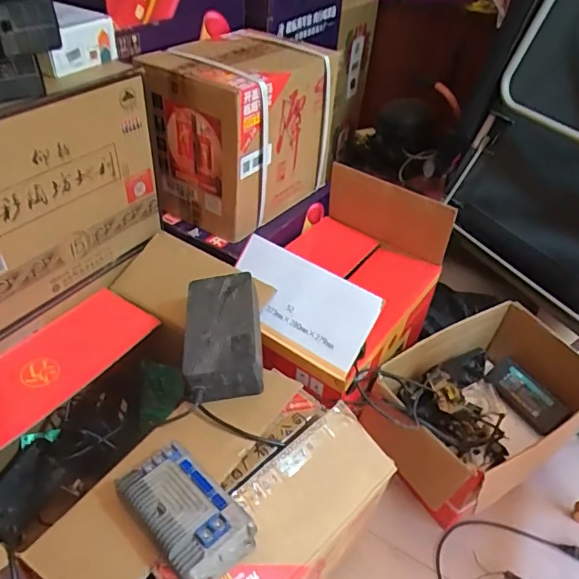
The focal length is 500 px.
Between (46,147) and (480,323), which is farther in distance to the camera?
(480,323)

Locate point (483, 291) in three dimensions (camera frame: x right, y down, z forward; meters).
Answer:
(0.508, 0.004, 1.306)

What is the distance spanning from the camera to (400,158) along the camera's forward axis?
4.891 feet

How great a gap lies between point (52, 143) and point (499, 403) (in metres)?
0.94

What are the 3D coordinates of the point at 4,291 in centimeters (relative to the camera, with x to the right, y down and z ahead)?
(-41.1, 0.2, 71.8)

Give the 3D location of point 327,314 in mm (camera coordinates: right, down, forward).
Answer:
(62, 40, 805)

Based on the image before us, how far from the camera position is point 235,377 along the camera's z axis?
0.67 meters

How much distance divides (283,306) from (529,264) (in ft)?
2.09

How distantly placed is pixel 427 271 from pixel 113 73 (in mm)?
653

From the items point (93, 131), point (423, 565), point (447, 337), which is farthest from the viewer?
point (447, 337)

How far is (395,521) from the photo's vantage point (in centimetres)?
88.8

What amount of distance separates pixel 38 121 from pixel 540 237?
0.97 m

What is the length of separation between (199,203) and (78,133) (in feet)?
0.93

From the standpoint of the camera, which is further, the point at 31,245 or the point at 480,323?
the point at 480,323

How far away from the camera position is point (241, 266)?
0.88m

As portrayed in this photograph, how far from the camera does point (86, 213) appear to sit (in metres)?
0.79

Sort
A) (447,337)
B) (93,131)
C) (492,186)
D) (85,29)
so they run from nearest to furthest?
(85,29) → (93,131) → (447,337) → (492,186)

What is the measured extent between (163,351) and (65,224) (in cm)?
26.1

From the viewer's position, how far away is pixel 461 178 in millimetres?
1189

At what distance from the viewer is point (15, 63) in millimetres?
597

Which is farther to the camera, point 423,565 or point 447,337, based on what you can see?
point 447,337

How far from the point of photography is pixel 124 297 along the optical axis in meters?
0.88

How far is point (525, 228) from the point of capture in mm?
1083
